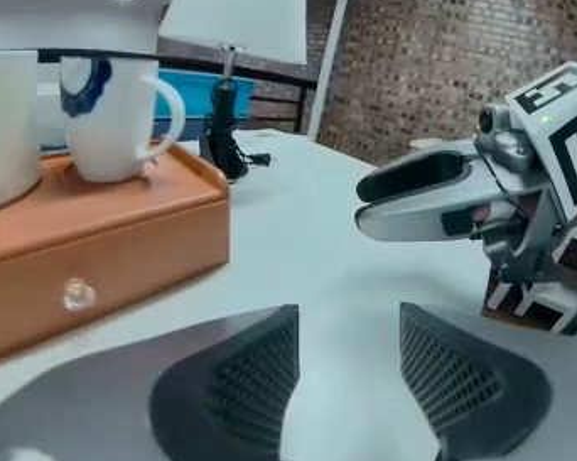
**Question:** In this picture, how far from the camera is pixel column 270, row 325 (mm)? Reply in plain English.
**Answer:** Maybe 105 mm.

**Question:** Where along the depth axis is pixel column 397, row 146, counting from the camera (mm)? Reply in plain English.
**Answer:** It's roughly 1987 mm from the lens.

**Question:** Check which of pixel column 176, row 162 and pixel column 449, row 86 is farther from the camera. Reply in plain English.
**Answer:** Pixel column 449, row 86 is farther.

